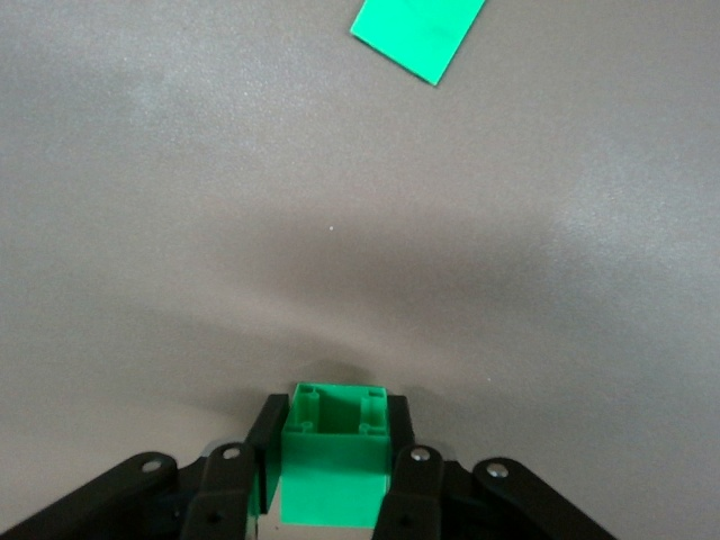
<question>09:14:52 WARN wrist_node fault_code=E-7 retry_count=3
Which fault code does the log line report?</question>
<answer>The log line reports fault code E-7.</answer>
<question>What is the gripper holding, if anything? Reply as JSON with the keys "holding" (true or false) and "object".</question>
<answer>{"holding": true, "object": "green plastic block with an open hollow end"}</answer>
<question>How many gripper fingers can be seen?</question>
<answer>Two fingers</answer>
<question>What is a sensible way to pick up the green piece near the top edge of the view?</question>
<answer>Move until the whole piece is in view, then line the fingers up with two opposite sides and close them gently.</answer>
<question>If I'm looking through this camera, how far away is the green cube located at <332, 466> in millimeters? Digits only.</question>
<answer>131</answer>
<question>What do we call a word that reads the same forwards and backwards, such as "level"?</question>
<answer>A word that reads the same in both directions is called a palindrome.</answer>
